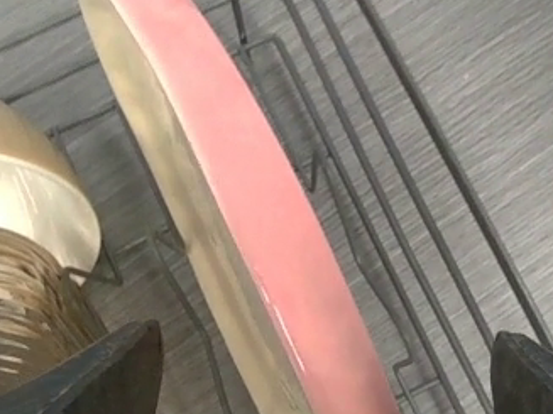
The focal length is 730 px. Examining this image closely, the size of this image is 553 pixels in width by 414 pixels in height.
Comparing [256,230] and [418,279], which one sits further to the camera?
[418,279]

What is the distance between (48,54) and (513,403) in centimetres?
30.4

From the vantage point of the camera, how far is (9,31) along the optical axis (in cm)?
36.8

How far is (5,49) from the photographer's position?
36.8 centimetres

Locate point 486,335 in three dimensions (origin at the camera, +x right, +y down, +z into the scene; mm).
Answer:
(92, 56, 310)

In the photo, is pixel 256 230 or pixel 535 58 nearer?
pixel 256 230

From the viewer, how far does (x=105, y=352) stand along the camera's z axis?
12.5 centimetres

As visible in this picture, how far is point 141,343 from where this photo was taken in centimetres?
13.6

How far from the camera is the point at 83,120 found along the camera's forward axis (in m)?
0.351

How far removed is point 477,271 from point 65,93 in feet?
0.691

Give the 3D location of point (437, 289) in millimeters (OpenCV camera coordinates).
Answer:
(73, 38, 324)

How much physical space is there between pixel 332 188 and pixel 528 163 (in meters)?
0.092

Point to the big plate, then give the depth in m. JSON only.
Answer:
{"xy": [257, 244], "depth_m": 0.119}

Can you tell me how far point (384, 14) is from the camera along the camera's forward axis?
0.355 meters

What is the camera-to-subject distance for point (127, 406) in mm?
126

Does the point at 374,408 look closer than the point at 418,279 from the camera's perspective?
Yes

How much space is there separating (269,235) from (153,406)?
0.047m

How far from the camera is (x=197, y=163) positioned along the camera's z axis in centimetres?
12.4
